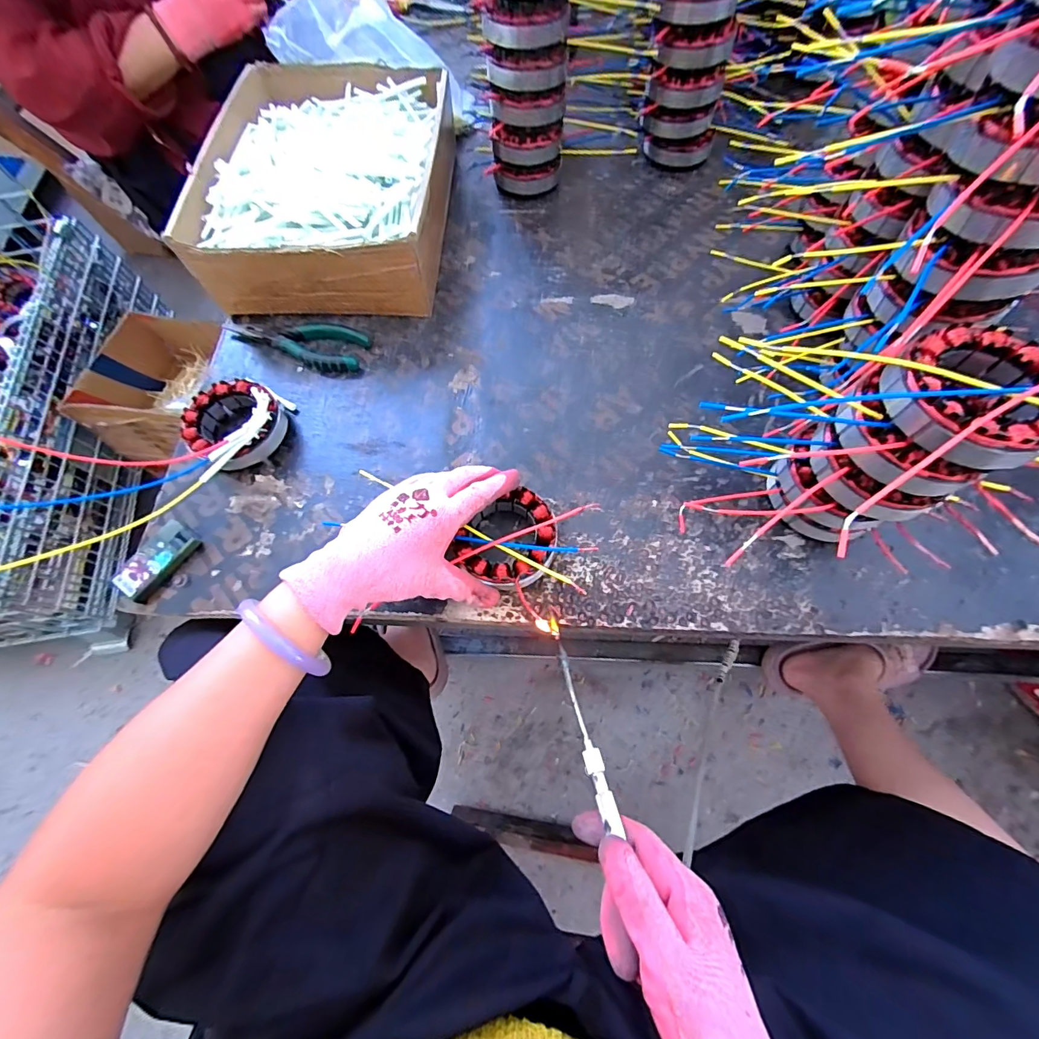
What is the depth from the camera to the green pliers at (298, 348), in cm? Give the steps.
Edge pixels: (224, 327), (359, 361)
Real size across the view ≈ 14.9 cm
Size in the image = √((359 - 224)² + (361 - 327)²) = 139 px
Focal length ≈ 440 px
Depth = focal length × real size / size in the image = 440 × 14.9 / 139 = 47.2 cm
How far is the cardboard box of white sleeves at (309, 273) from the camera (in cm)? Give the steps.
Edge pixels: (173, 209), (449, 209)
Real size across the view ≈ 31.9 cm
Size in the image = 449 - 173 = 276 px
Depth = focal length × real size / size in the image = 440 × 31.9 / 276 = 50.9 cm
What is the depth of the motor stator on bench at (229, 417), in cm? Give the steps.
Edge pixels: (180, 424), (289, 424)
Real size across the view ≈ 10.3 cm
Size in the image = 289 - 180 = 109 px
Depth = focal length × real size / size in the image = 440 × 10.3 / 109 = 41.6 cm
